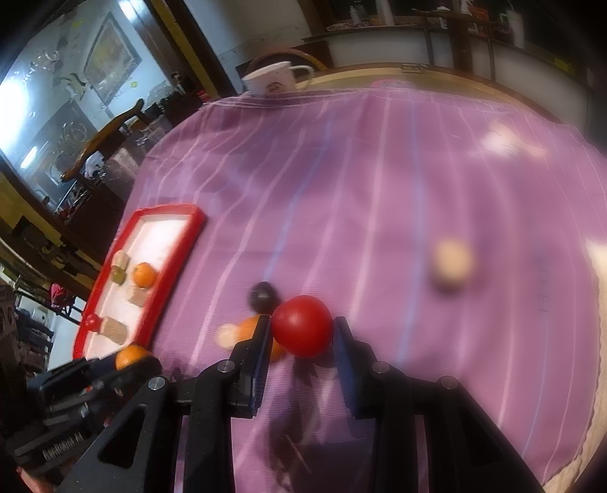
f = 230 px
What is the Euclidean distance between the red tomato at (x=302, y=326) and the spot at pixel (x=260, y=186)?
roughly 22 centimetres
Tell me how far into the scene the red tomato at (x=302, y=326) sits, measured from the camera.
roughly 11 centimetres
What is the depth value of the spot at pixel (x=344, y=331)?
roughly 10 centimetres
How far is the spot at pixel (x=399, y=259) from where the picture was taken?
roughly 17 centimetres
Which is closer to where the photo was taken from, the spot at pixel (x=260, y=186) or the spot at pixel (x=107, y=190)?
the spot at pixel (x=260, y=186)
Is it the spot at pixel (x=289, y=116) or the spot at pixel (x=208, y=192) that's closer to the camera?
the spot at pixel (x=208, y=192)
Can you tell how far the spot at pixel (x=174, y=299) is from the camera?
roughly 23 centimetres
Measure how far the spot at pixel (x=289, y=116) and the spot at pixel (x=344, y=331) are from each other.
roughly 41 centimetres
